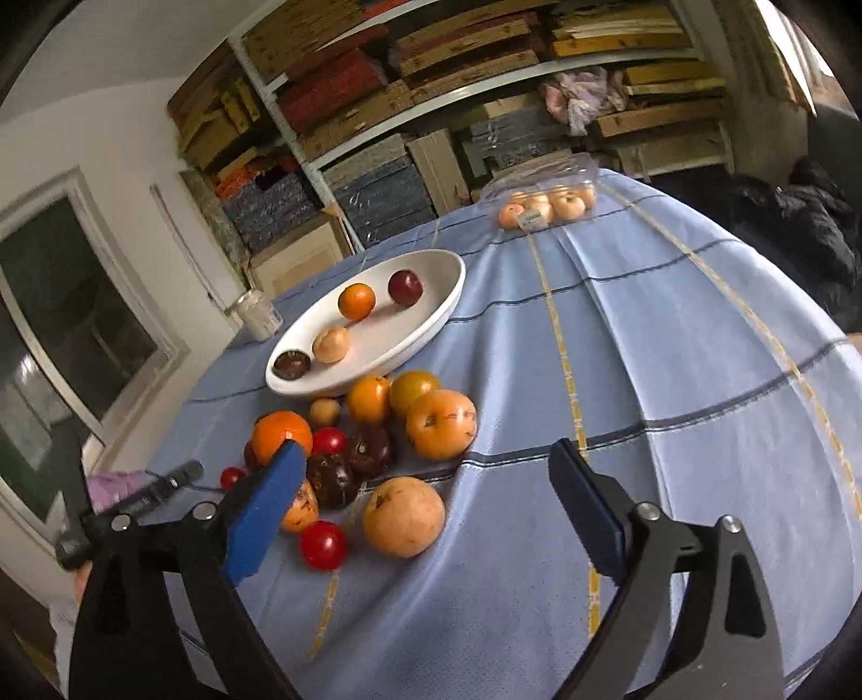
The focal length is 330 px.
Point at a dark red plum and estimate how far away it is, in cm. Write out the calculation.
Pixel: (405, 287)
Opposite edges: (405, 270), (405, 307)
Apparent span = 307 - 270 = 37 px
Real span ≈ 4.2 cm
Distance from the camera = focal length × real span / apparent span = 330 × 4.2 / 37 = 37.5 cm
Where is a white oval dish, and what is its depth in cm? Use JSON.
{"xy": [431, 323], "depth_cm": 26.9}
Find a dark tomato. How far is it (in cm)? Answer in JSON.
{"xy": [291, 365], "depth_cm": 34.7}
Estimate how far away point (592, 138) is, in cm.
95.2
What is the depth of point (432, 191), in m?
1.29
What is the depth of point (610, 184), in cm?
42.2
